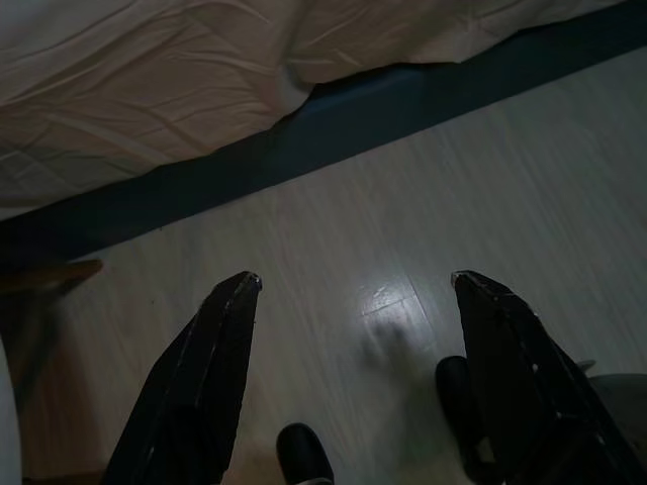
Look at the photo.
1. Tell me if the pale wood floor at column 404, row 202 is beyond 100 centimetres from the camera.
No.
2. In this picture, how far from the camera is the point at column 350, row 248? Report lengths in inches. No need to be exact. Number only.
28
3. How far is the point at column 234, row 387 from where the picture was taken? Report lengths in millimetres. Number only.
86
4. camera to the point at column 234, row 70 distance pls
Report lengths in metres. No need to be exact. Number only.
0.43
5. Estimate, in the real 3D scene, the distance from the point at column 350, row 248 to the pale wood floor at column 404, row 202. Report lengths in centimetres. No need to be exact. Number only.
13
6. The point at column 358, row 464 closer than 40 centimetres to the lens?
No.
